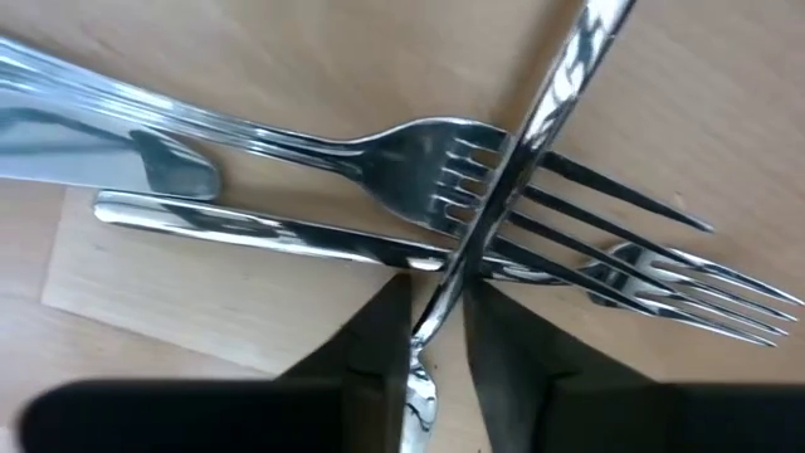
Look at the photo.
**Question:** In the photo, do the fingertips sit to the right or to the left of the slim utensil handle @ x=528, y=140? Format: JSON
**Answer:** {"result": "left"}

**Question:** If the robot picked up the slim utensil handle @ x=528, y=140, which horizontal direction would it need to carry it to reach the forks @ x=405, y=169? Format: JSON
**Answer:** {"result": "left"}

